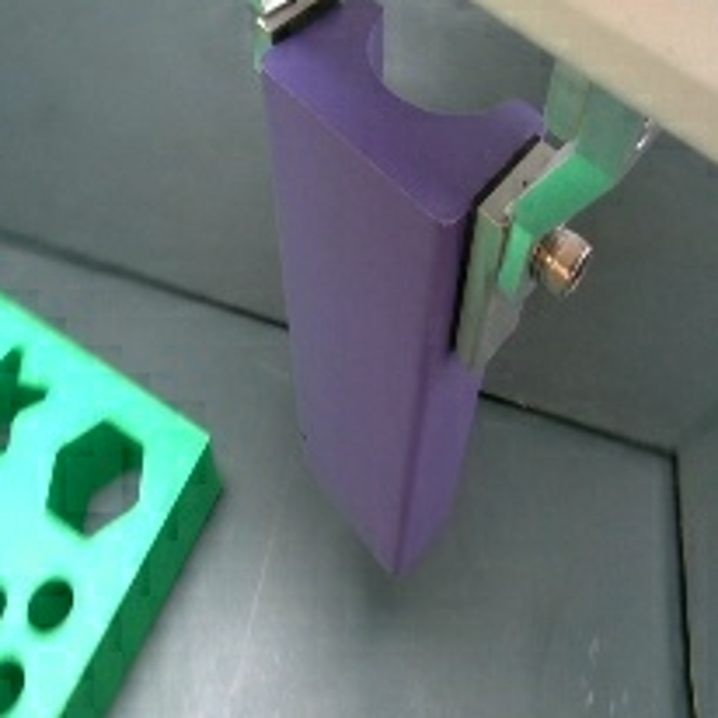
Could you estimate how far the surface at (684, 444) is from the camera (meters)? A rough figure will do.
About 0.36 meters.
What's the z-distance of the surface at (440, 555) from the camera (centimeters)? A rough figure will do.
About 34 centimeters.
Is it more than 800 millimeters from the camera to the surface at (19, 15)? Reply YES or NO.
NO.
